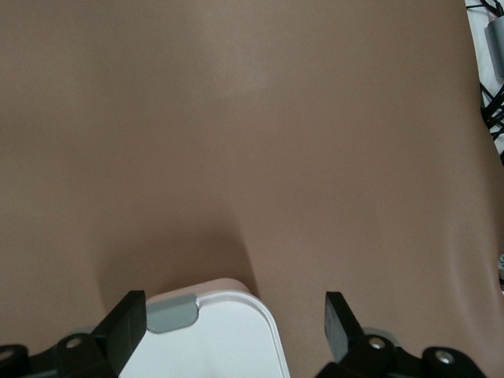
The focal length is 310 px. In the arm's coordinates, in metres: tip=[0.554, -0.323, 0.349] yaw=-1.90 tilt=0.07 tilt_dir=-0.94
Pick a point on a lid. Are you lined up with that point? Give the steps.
Lid: at (228, 338)
Spot straight below the gripper: (240, 222)
Error right in the image ≈ -0.016 m
Error up in the image ≈ -0.122 m
Image right, in the arm's axes = (cos(yaw), sin(yaw)) = (cos(-1.90), sin(-1.90)) = (-0.323, -0.946)
Image up, in the arm's axes = (-sin(yaw), cos(yaw)) = (0.946, -0.323)
Move = error right × image right + error up × image up = -0.016 × (-0.323, -0.946) + (-0.122) × (0.946, -0.323) = (-0.110, 0.055) m
Goal = tip + move = (0.554, -0.323) + (-0.110, 0.055) = (0.444, -0.268) m
Distance to move = √((-0.110)² + 0.055²) = 0.123 m
Lined up (within 0.02 m)? 0.123 ≥ 0.02, so no
